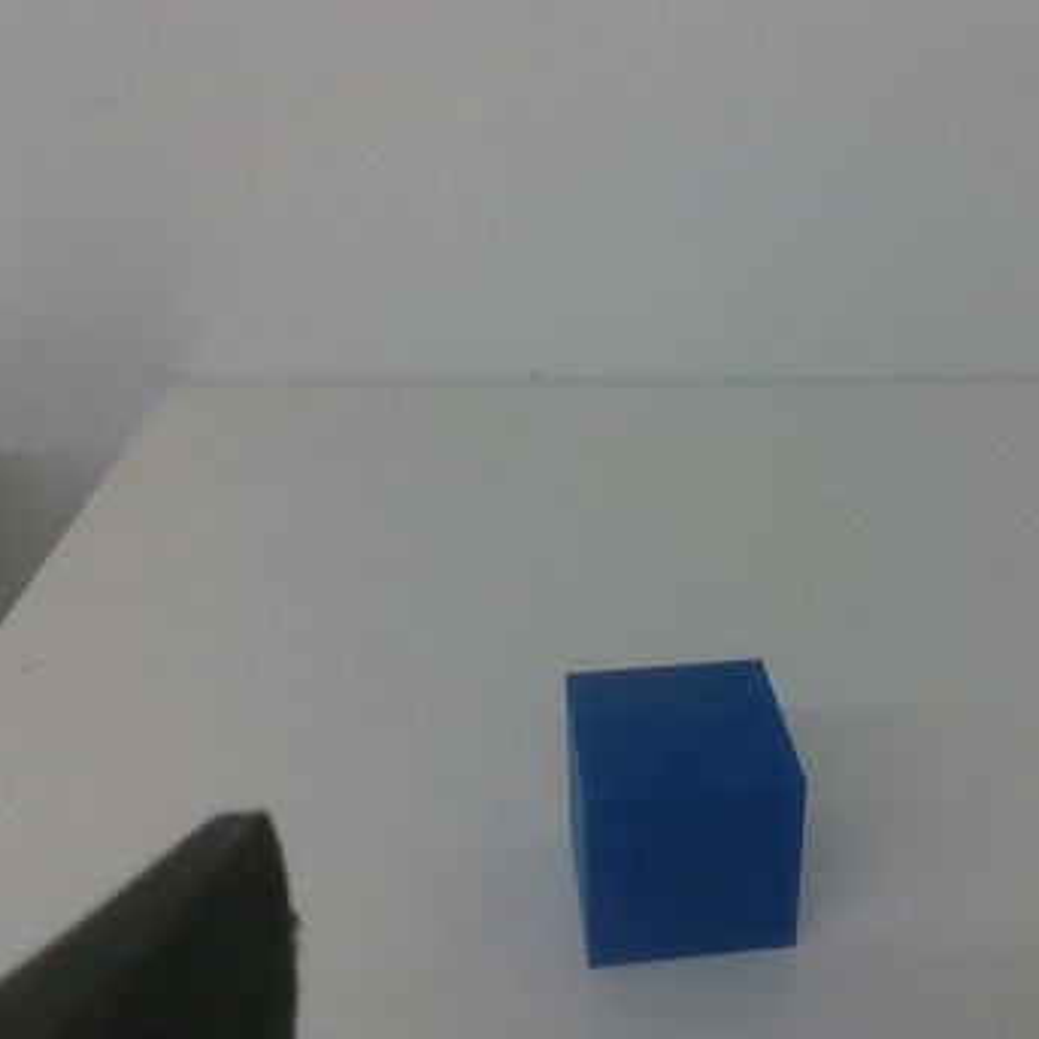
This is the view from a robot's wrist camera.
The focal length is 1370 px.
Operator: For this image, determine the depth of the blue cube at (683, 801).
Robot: About 30.6 cm
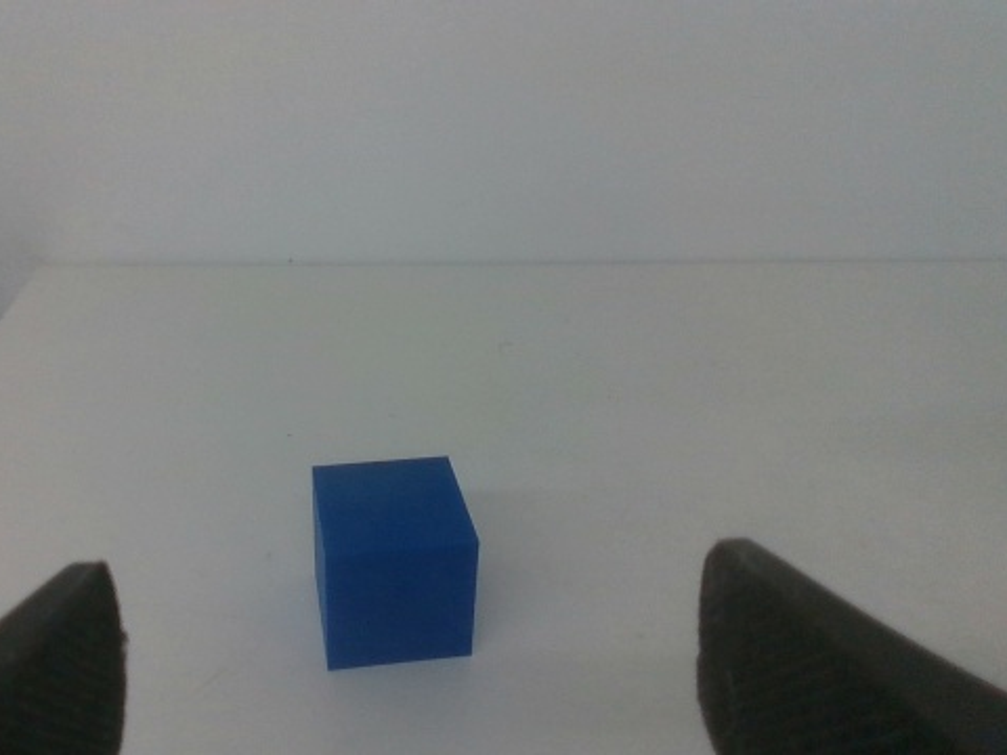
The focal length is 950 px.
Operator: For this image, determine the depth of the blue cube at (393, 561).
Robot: About 30.7 cm
